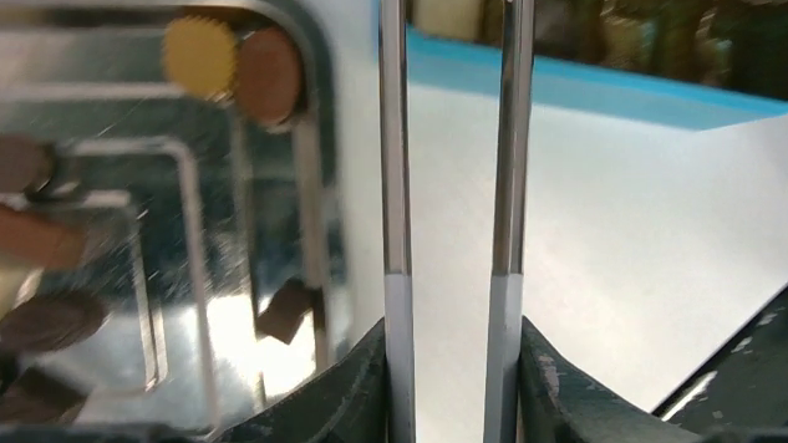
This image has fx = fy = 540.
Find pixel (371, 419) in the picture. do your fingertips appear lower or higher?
Higher.
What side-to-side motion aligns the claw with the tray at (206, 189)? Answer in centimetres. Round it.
11 centimetres to the left.
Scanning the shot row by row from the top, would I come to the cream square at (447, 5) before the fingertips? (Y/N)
Y.
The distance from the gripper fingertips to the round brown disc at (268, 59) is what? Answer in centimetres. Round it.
~14 centimetres.
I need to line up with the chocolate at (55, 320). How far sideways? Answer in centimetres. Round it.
16 centimetres to the left.
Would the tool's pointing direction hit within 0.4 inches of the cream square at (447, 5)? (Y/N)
N.
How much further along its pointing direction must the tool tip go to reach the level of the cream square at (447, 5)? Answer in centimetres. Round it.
~14 centimetres.
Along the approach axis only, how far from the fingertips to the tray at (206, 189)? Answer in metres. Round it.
~0.09 metres.
